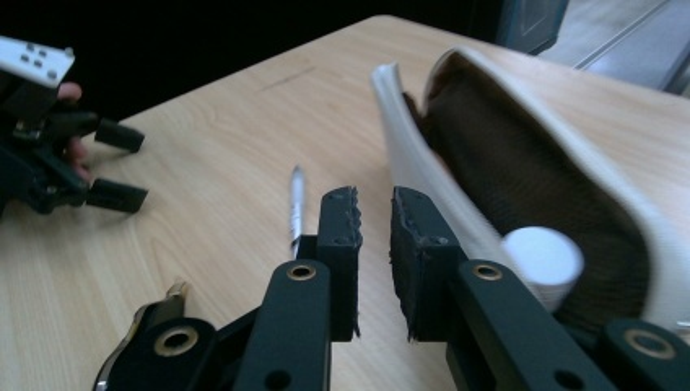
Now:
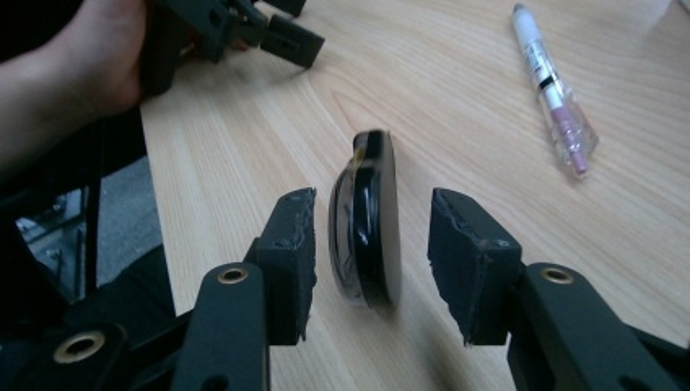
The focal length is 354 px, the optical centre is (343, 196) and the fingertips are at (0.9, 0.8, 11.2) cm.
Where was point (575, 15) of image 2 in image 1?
[333, 176]
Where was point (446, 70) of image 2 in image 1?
[240, 221]
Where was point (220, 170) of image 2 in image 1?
[37, 322]
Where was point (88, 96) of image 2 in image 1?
out of view
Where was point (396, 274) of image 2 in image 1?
out of view
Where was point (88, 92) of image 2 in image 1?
out of view
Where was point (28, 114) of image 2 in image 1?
out of view
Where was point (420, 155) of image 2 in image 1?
[206, 303]
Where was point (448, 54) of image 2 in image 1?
[245, 205]
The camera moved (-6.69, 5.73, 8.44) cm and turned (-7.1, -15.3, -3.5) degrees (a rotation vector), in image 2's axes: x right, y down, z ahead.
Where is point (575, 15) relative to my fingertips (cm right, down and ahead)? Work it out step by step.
Same point in image 1: (333, 176)
Lens distortion: small
Without the rotation = (333, 176) rotated by (7.1, 15.3, 3.5) degrees = (433, 132)
Disparity in x = 433 - 575 = -142 px
Pixels from centre = 433 - 343 = 90 px
Depth = (focal length * move right - pixels from centre * move ahead) / disparity = (354 * (-6.69) - 90 * 8.44) / (-142) = (-2368.26 - 759.6) / (-142) = -3127.86 / (-142) = 22.0 cm
Right of the camera ~ 14.6 cm
Down from the camera ~ -11.3 cm
Offset = (right, down, depth) - fingertips = (14.6, -11.3, 22.0) - (0.9, 0.8, 11.2) = (13.7, -12.1, 10.8) cm
Between the fingers? no
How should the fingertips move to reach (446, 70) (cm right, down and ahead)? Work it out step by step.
Same point in image 1: (240, 221)
Lens distortion: small
Without the rotation = (240, 221) rotated by (7.1, 15.3, 3.5) degrees = (337, 173)
Disparity in x = 337 - 446 = -109 px
Pixels from centre = 337 - 343 = -6 px
Depth = (focal length * move right - pixels from centre * move ahead) / disparity = (354 * (-6.69) - (-6) * 8.44) / (-109) = (-2368.26 - (-50.64)) / (-109) = -2317.62 / (-109) = 21.3 cm
Right of the camera = (x - centre x) * depth / focal length = (446 - 343) * 21.3 / 354 = 6.2 cm
Down from the camera = (y - centre y) * depth / focal length = (70 - 196) * 21.3 / 354 = -7.6 cm
Offset = (right, down, depth) - fingertips = (6.2, -7.6, 21.3) - (0.9, 0.8, 11.2) = (5.3, -8.4, 10.1) cm
Between the fingers? no
